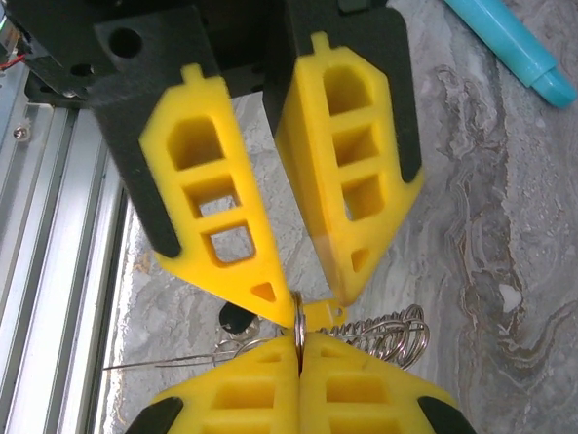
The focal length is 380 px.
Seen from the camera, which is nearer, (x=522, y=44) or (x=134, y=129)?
(x=134, y=129)

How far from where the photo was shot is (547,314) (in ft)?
0.953

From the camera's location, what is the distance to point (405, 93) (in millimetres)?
87

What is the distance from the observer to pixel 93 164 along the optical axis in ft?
0.969

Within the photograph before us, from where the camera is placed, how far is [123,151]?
0.249 ft

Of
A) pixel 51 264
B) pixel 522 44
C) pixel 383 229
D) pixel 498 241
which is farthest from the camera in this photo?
pixel 522 44

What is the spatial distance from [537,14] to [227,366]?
1.676ft

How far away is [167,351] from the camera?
253mm

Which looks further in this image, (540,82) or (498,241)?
(540,82)

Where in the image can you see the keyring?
(298,316)

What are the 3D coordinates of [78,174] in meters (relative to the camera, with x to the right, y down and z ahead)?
(-0.161, -0.033, 0.291)

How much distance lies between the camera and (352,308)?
276 mm

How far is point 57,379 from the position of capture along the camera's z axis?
24.2 centimetres

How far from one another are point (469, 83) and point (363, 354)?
0.363 m

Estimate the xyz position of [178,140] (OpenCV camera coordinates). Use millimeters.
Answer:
(-24, -16, 82)

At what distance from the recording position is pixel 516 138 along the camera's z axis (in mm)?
347

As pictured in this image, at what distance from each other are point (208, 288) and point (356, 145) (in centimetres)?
4.9

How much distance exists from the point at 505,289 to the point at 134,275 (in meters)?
0.279
